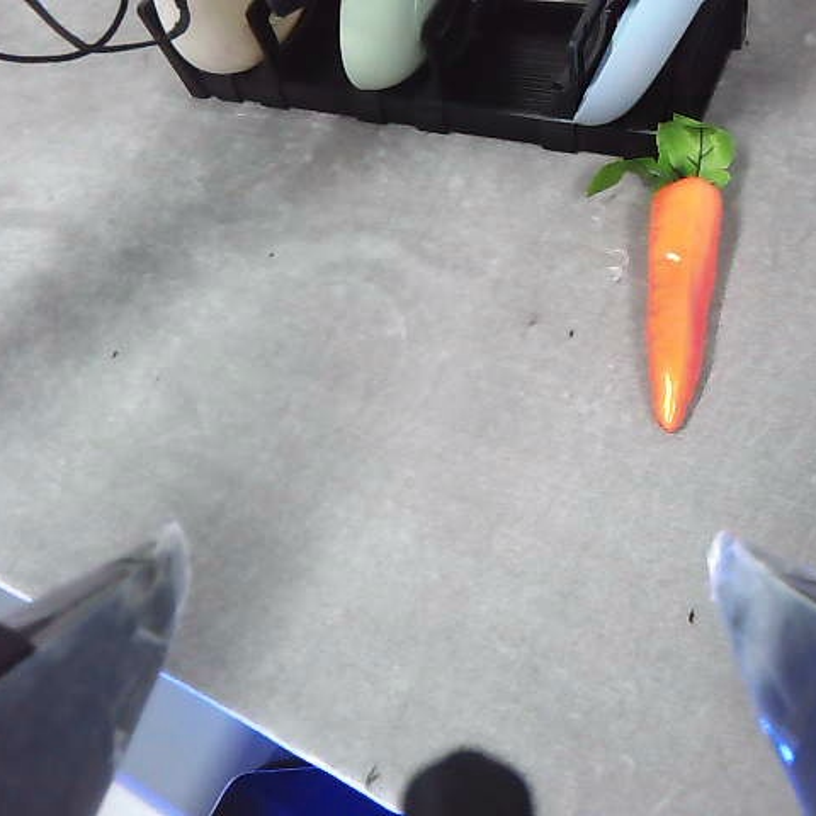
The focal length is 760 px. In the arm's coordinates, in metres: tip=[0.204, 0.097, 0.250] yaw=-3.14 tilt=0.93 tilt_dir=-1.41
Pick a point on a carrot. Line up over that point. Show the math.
Carrot: at (684, 298)
Where the gripper would land: (561, 743)
Offset right in the picture ~ 0.078 m
Offset up in the picture ~ 0.201 m
Picture right, in the arm's axes = (cos(yaw), sin(yaw)) = (cos(-3.14), sin(-3.14)) = (-1.000, -0.002)
Picture up, in the arm's axes = (-sin(yaw), cos(yaw)) = (0.002, -1.000)
Move = offset right * picture right + offset up * picture up = 0.078 * (-1.000, -0.002) + 0.201 * (0.002, -1.000) = (-0.078, -0.201) m
Goal = tip + move = (0.204, 0.097) + (-0.078, -0.201) = (0.126, -0.104) m
Distance to move = sqrt((-0.078)**2 + (-0.201)**2) = 0.216 m
Already lined up (within 0.02 m)? 0.216 >= 0.02, so no
